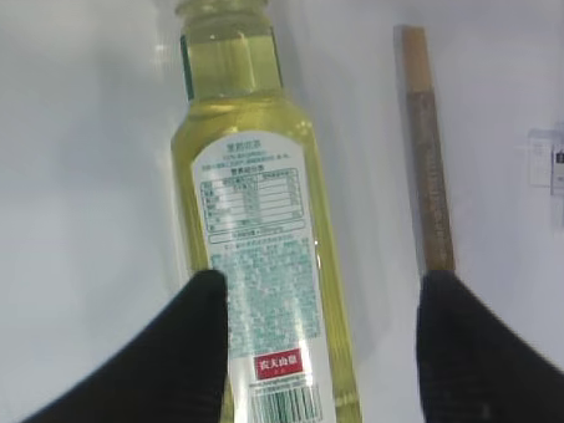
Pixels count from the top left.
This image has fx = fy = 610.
Where in the image do you see a bottle, and how far from the camera (in centimetres)? If it isn't there, say "N/A".

(254, 233), 23.0 cm

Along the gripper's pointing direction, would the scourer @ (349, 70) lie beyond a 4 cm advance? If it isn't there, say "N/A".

N/A

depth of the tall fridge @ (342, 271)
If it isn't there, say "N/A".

N/A

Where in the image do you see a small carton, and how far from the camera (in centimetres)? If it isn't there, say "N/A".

N/A

